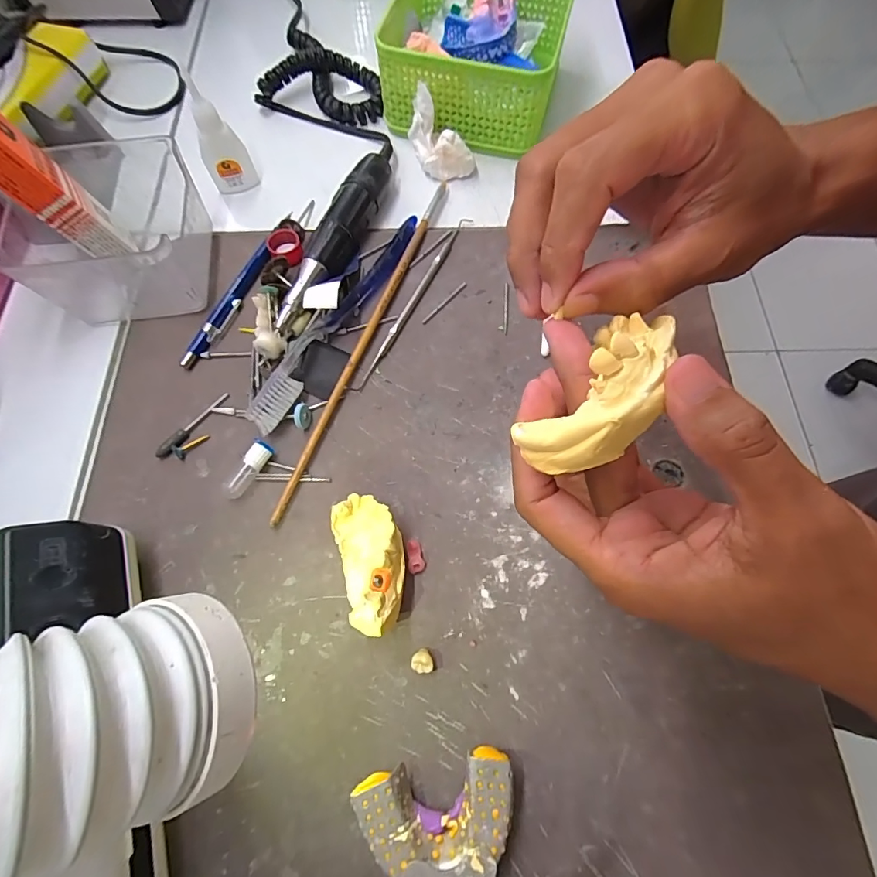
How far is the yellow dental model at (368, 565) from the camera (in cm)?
23.4
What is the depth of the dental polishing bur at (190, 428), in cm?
27.5
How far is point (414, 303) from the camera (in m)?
0.30
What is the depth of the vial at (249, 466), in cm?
26.1
